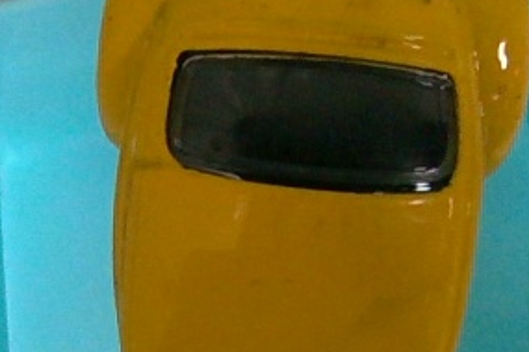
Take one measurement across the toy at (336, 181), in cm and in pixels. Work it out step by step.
Physical size ≈ 3.4 cm
Edges: (119, 169), (480, 190)
Size in the image = √((480 − 119)² + (190 − 169)²) = 362 px
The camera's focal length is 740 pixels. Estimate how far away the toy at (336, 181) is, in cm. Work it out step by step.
Depth = focal length × physical size / size in the image = 740 × 3.4 / 362 = 7.0 cm
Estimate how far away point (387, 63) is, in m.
0.068
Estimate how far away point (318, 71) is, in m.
0.068
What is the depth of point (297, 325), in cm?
7.1
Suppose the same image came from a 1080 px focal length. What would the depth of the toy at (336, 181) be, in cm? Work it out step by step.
Depth = focal length × physical size / size in the image = 1080 × 3.4 / 362 = 10.1 cm
